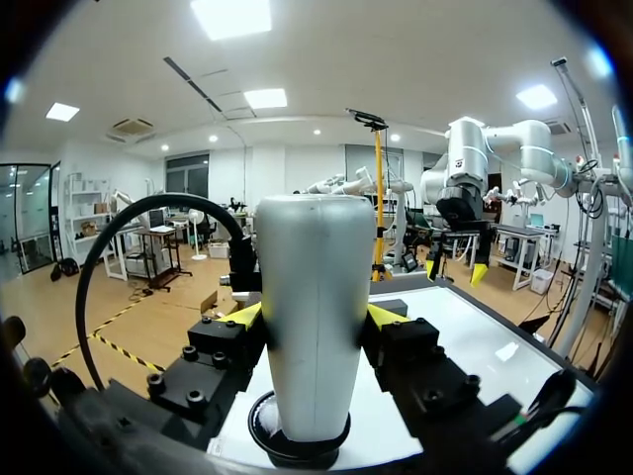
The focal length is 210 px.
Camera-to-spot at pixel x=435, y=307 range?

1.6 ft.

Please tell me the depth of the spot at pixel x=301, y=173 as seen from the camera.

16.5 ft.

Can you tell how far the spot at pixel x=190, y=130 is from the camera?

11.0 ft.

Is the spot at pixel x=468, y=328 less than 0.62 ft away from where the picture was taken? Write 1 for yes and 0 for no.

0

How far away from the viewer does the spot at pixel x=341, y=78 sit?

7.2 ft.

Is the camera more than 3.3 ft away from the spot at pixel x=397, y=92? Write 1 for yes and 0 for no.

1

